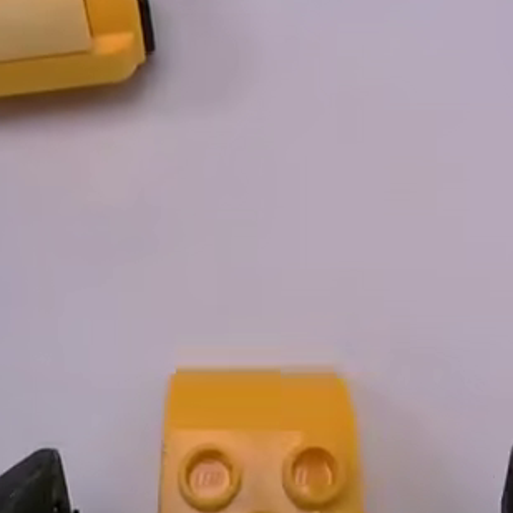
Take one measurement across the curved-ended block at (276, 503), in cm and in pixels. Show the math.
Actual span ≈ 3.1 cm
Edges: (158, 503), (362, 503)
Span in pixels = 362 - 158 = 204 px
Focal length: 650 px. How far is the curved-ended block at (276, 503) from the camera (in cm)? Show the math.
Distance from the camera = focal length * actual span / span in pixels = 650 * 3.1 / 204 = 9.9 cm
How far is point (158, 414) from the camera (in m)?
0.13
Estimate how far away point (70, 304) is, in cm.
13.7
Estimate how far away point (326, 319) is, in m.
0.14
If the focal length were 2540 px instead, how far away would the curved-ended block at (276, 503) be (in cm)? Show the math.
Distance from the camera = focal length * actual span / span in pixels = 2540 * 3.1 / 204 = 38.6 cm
